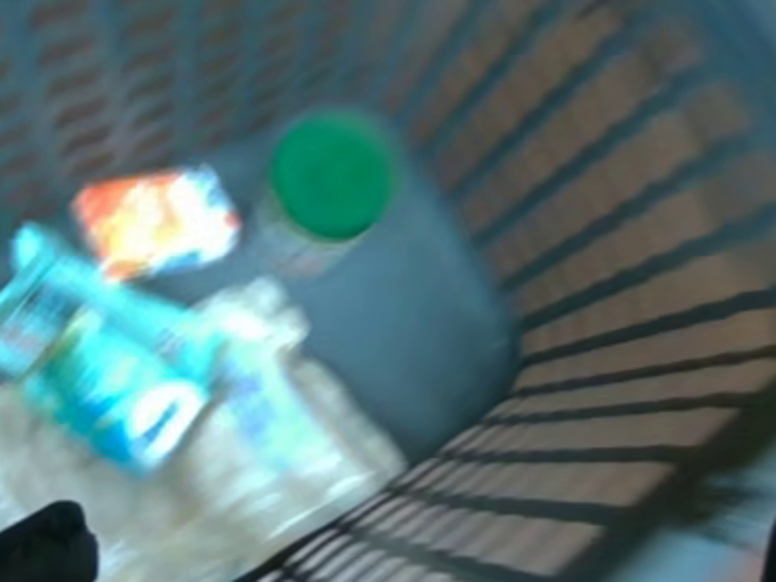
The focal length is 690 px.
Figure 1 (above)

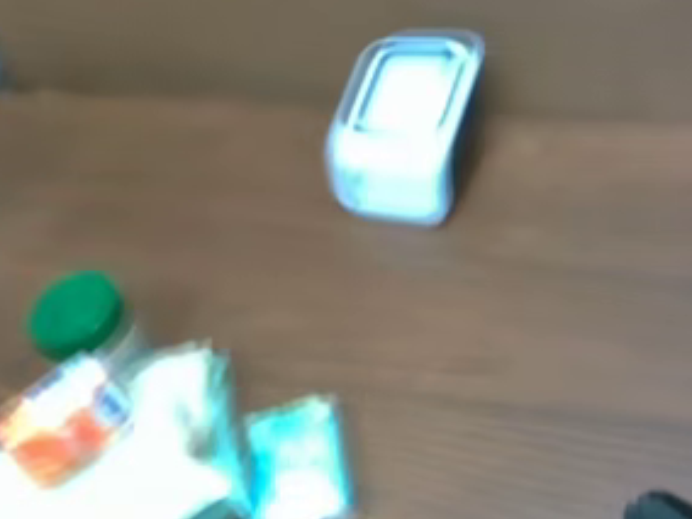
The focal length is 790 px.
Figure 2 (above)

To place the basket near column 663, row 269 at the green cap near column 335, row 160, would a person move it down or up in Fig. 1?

up

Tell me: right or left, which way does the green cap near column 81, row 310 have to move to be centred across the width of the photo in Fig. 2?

right

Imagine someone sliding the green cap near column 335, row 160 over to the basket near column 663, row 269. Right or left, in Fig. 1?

right

